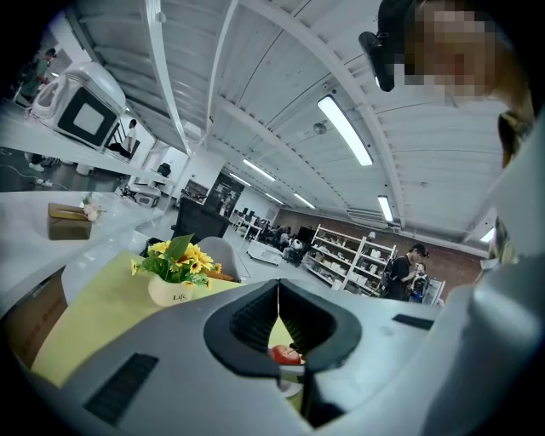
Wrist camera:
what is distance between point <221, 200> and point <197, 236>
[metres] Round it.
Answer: 3.8 metres.
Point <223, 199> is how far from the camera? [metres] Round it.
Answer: 4.6 metres.
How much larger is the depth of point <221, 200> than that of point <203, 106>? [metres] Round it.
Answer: 3.7 metres.
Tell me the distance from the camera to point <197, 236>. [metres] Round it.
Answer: 1.1 metres.
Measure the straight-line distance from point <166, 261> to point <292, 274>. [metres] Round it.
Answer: 3.7 metres.
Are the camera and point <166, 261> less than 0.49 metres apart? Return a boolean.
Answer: True
